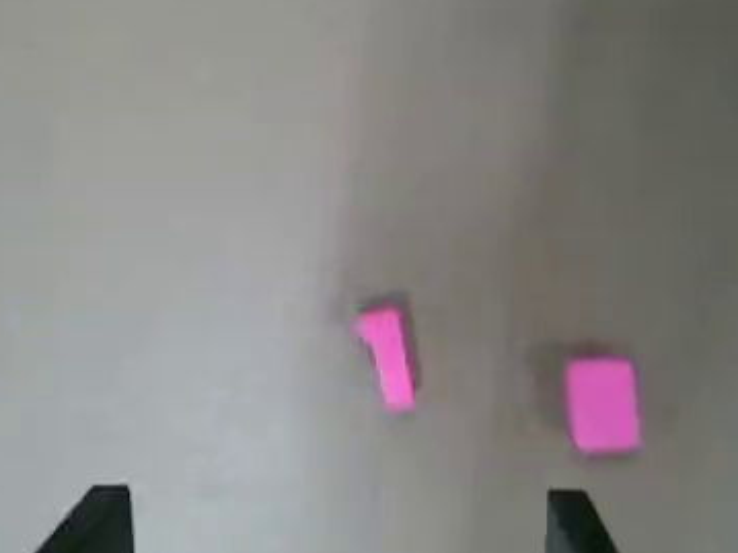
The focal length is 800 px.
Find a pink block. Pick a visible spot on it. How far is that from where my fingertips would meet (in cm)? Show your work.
Where the fingertips would meet: at (343, 508), depth: about 15.6 cm
Pink block: at (599, 383), depth: about 29.0 cm
Forward = object depth - fingertip depth = 29.0 - 15.6 = 13.4 cm
Right of the fingertips: about 8.6 cm
Down from the fingertips: about -0.2 cm
Total distance = sqrt(forward^2 + right^2 + down^2) = sqrt(13.4^2 + 8.6^2 + (-0.2)^2) = 15.9 cm
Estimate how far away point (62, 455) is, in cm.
31.2
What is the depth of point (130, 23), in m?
0.30
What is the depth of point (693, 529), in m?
0.30
